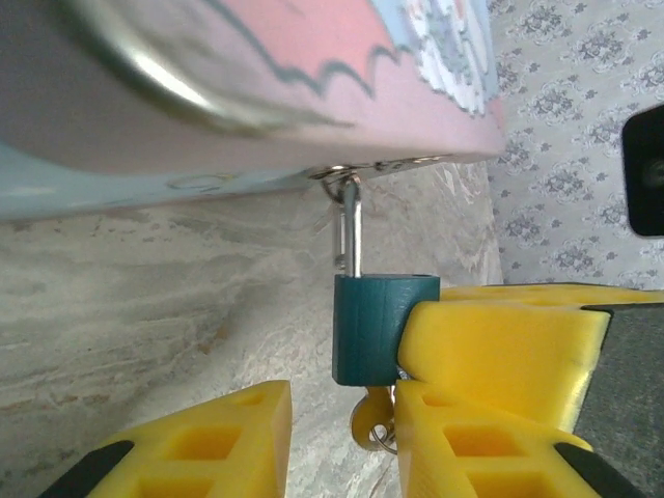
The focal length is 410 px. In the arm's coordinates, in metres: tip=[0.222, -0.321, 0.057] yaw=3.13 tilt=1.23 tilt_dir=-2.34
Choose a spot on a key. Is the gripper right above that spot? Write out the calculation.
Key: pixel (365, 420)
Going straight down, the gripper lands at: (338, 399)
Offset right in the image ≈ 0.010 m
Offset up in the image ≈ -0.006 m
Image right, in the arm's axes = (cos(yaw), sin(yaw)) = (cos(3.13), sin(3.13)) = (-1.000, 0.012)
Image up, in the arm's axes = (-sin(yaw), cos(yaw)) = (-0.012, -1.000)
Move = offset right · image right + offset up · image up = 0.010 · (-1.000, 0.012) + (-0.006) · (-0.012, -1.000) = (-0.010, 0.006) m
Target = tip + move = (0.222, -0.321) + (-0.010, 0.006) = (0.212, -0.315) m
Distance to move = √((-0.010)² + 0.006²) = 0.012 m
Lined up (within 0.02 m)? 0.012 < 0.02, so yes
